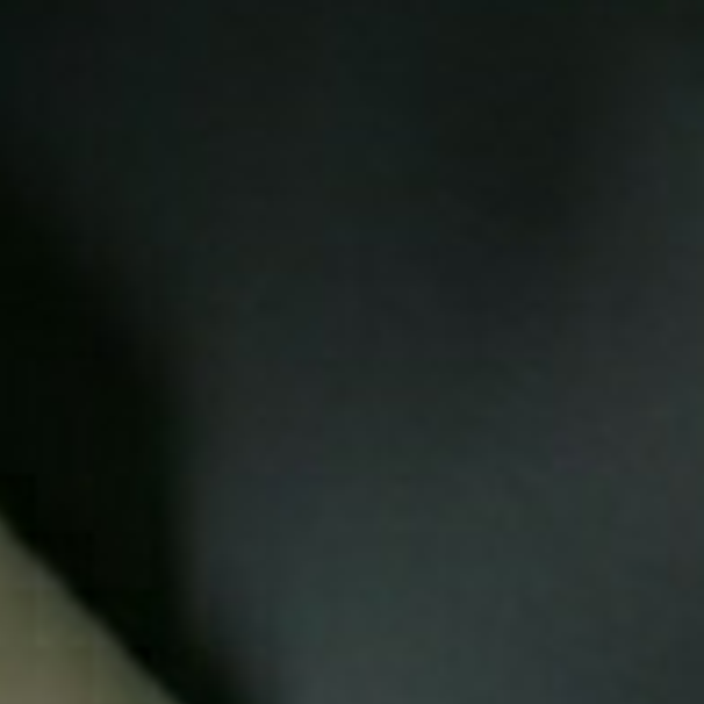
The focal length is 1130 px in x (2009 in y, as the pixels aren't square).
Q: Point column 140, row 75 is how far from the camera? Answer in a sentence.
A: In this image, the depth of point column 140, row 75 is roughly 11.9 centimeters.
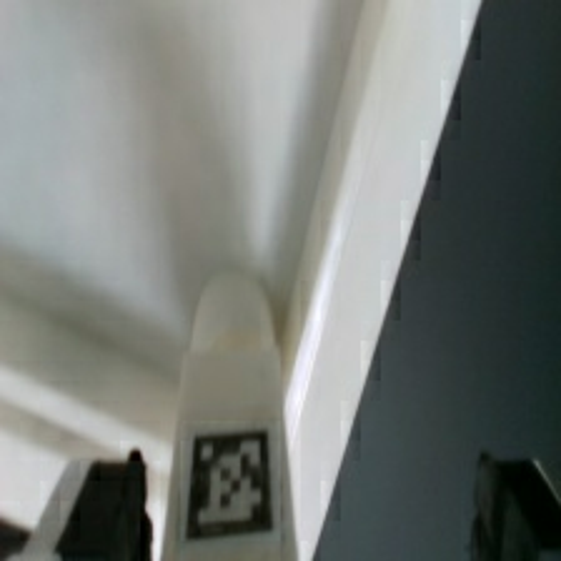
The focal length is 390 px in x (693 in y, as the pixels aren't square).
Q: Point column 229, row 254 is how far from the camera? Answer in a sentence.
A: In this image, the depth of point column 229, row 254 is roughly 15.7 centimeters.
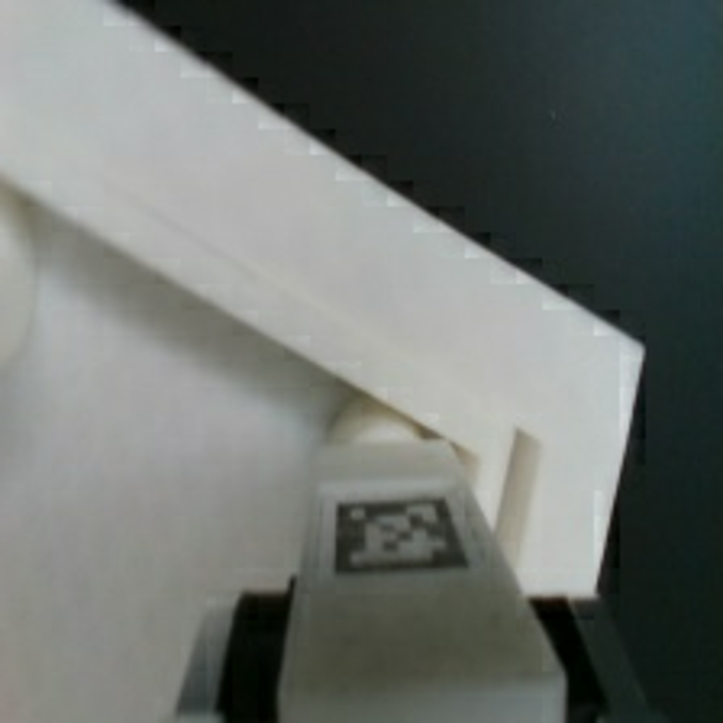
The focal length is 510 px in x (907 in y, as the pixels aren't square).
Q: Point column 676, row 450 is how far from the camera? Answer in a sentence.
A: In this image, the depth of point column 676, row 450 is roughly 15.5 centimeters.
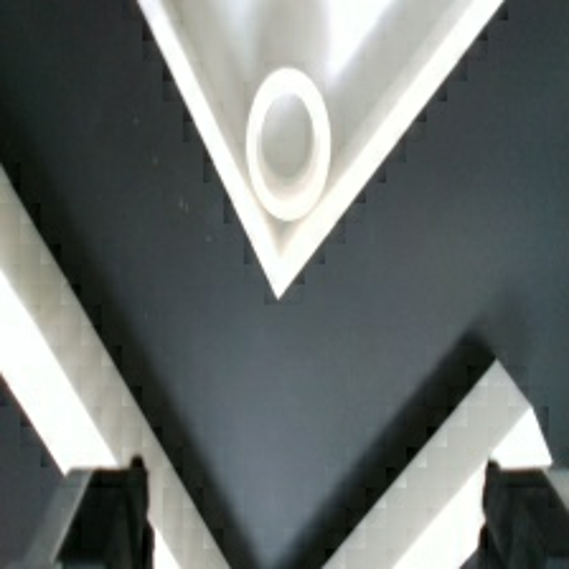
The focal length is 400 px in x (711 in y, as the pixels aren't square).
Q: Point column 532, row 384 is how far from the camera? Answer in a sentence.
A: In this image, the depth of point column 532, row 384 is roughly 20.6 centimeters.
